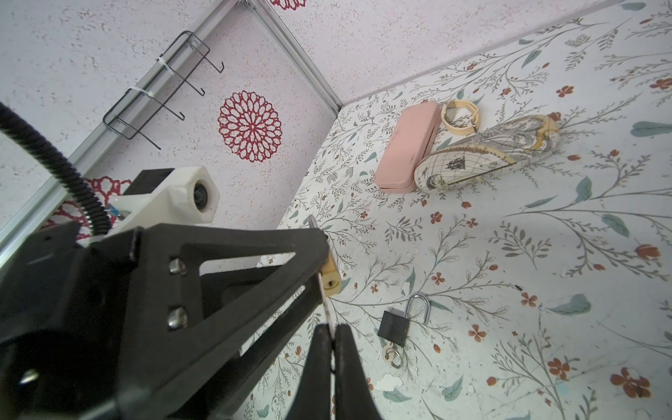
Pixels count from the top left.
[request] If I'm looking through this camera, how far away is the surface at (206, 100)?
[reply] 21.7 in from the camera.
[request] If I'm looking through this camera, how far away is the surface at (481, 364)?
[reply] 8.4 in from the camera.
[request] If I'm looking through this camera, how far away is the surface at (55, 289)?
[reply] 2.8 in from the camera.
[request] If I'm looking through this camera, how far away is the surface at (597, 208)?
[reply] 8.6 in from the camera.
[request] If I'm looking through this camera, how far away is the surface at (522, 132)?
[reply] 10.3 in from the camera.
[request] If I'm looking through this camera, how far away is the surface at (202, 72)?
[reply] 21.2 in from the camera.
